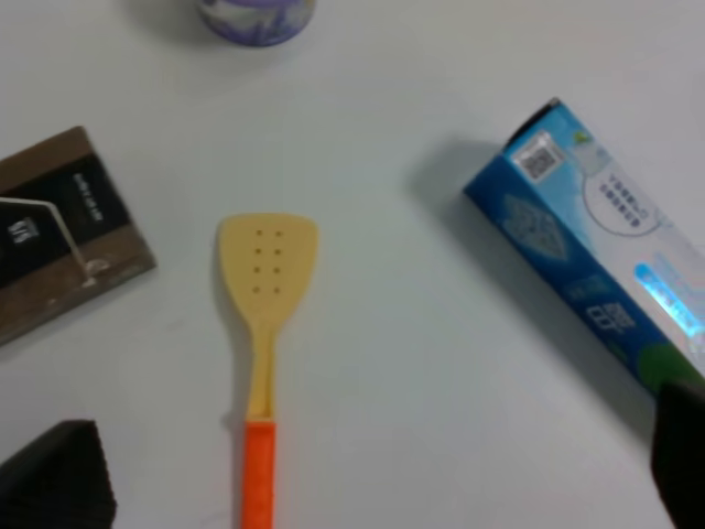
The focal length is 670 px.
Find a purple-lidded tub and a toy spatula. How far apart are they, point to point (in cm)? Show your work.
Purple-lidded tub: pixel (250, 22), depth ≈ 32.5 cm
Toy spatula: pixel (268, 248), depth ≈ 32.2 cm
Gap across the image ≈ 10.9 cm
Depth gap = 32.5 − 32.2 = 0.3 cm
Straight-line distance = √(gap across the image² + depth gap²) = √(10.9² + 0.3²) = 10.9 cm
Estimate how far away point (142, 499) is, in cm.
30.2
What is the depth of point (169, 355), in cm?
31.5
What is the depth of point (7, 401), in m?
0.30
